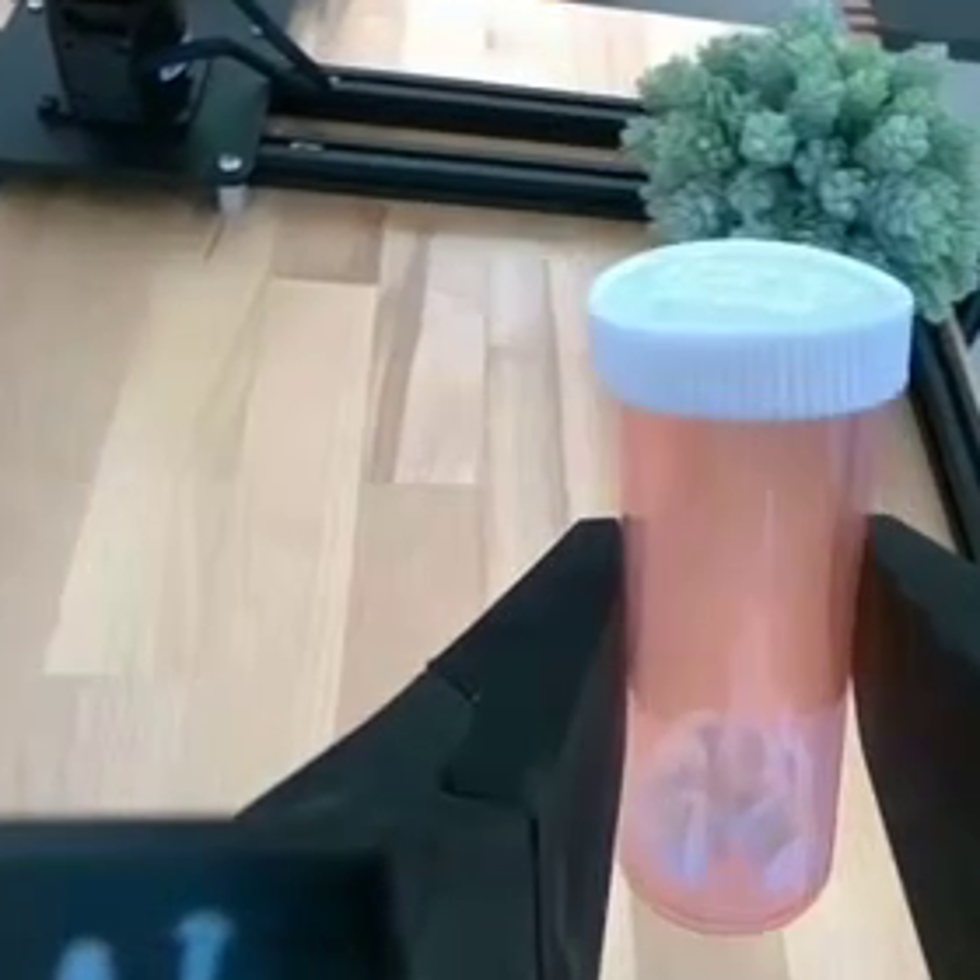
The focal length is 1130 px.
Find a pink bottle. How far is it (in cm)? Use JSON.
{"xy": [747, 330], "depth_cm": 8.6}
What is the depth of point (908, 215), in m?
0.424
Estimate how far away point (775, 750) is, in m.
0.101
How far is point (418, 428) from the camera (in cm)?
45.4
